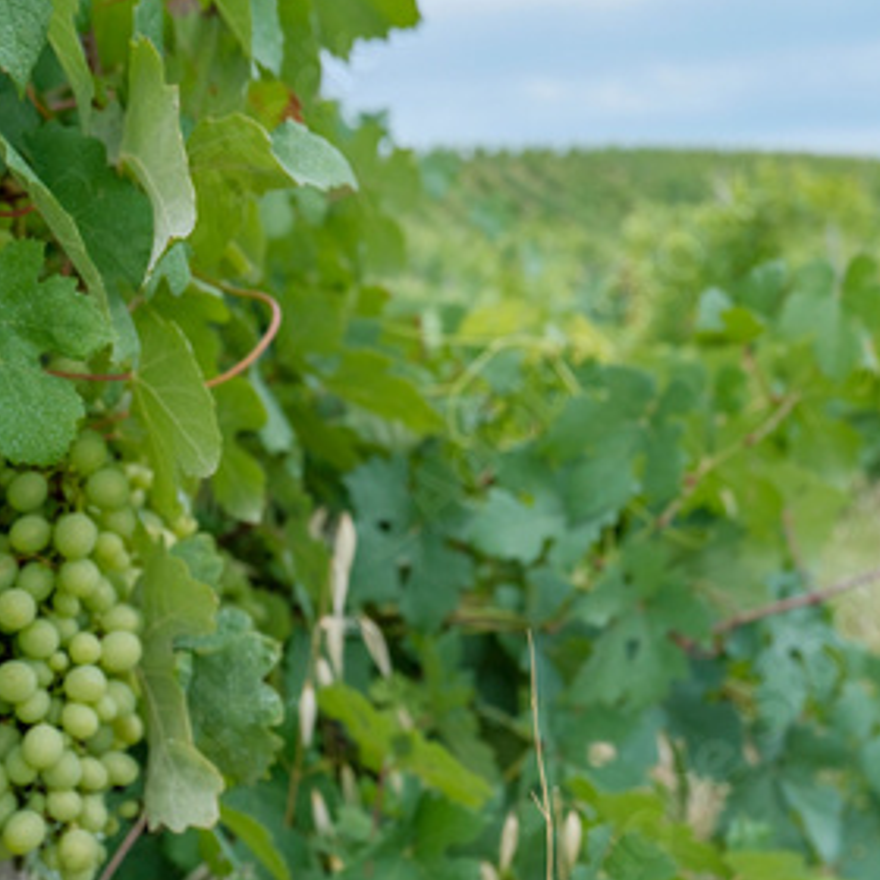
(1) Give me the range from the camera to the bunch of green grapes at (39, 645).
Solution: 25.0 inches
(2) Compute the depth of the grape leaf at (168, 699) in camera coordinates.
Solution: 26.9 inches
